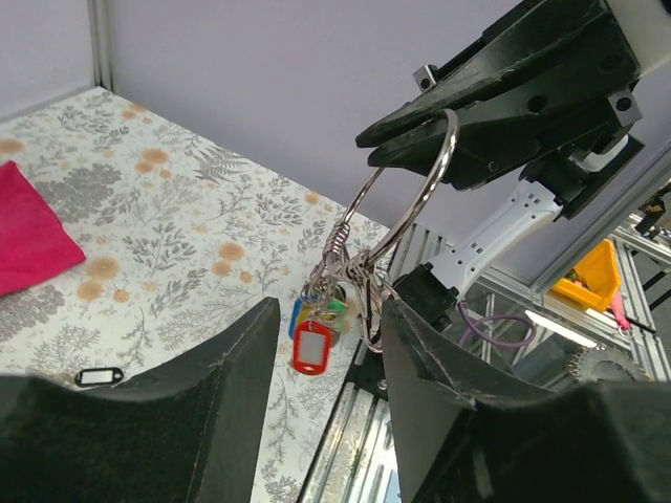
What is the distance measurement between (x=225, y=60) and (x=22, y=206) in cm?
43.9

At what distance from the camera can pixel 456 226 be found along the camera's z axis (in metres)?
0.848

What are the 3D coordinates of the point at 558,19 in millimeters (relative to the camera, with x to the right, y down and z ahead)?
(97, -105, 178)

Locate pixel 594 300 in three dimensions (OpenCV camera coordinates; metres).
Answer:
(0.526, 0.088, 0.826)

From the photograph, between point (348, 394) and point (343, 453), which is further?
point (348, 394)

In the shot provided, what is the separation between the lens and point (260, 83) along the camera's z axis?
30.88 inches

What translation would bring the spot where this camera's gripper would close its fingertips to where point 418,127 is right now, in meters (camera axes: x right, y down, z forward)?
(0.040, -0.076, 0.031)

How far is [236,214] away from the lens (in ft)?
2.349

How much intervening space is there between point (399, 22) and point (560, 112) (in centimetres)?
55.2

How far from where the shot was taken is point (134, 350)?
497mm

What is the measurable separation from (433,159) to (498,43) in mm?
58

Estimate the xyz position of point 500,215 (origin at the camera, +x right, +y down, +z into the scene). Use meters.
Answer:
(0.215, -0.056, 0.538)

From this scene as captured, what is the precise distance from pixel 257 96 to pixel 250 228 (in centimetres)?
28.7

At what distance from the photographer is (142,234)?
24.41 inches

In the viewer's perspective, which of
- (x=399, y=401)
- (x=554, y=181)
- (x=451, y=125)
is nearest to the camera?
(x=399, y=401)

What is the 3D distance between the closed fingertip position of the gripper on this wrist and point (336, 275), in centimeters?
3.7

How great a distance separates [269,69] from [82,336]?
21.94 inches

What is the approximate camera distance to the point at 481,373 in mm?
80

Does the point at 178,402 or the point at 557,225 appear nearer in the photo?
the point at 178,402

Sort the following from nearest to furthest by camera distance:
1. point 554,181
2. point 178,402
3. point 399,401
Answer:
point 178,402 < point 399,401 < point 554,181

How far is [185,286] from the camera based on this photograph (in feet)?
1.911

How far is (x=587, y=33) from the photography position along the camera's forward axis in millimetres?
176

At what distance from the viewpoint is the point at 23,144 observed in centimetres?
67.0

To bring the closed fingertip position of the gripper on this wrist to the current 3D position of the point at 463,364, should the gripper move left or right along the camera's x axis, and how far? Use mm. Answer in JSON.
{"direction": "right", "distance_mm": 30}

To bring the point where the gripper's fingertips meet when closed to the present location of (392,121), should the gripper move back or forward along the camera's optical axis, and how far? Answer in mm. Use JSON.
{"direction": "forward", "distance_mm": 28}

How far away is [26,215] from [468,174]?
23.67 inches
